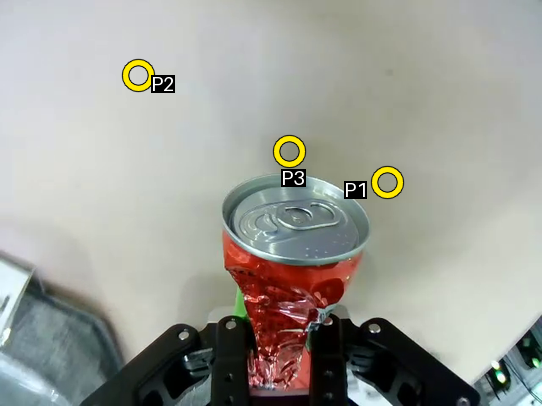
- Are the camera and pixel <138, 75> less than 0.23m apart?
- yes
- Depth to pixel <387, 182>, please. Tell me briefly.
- Estimated at 0.170m.
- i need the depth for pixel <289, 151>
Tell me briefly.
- Roughly 0.162m from the viewpoint.
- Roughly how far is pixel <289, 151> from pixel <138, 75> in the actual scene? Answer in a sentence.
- It's about 0.093m.
